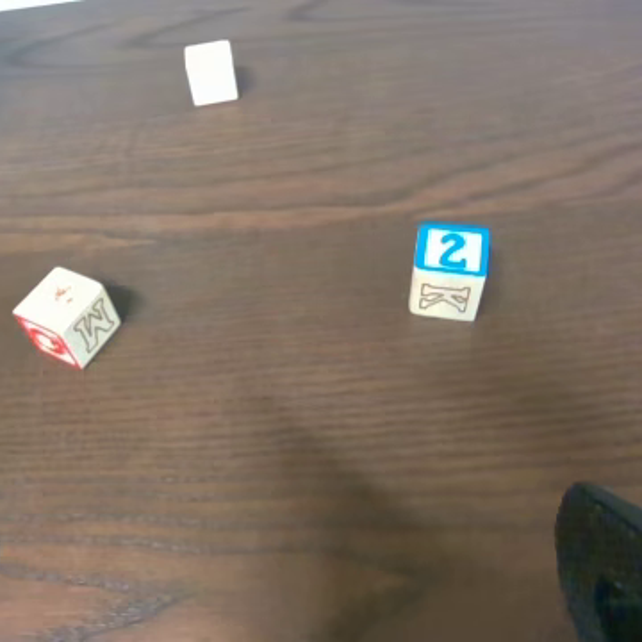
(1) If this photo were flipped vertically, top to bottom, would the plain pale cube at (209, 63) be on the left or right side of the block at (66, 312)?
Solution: Right
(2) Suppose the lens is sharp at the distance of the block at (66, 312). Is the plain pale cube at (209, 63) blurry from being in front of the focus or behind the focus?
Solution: Behind the focus
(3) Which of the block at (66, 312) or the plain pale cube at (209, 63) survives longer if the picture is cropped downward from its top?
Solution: The block
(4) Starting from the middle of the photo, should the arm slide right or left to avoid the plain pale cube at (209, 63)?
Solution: Right
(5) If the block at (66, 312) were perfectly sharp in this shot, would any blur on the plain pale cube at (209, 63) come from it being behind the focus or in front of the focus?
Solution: Behind the focus
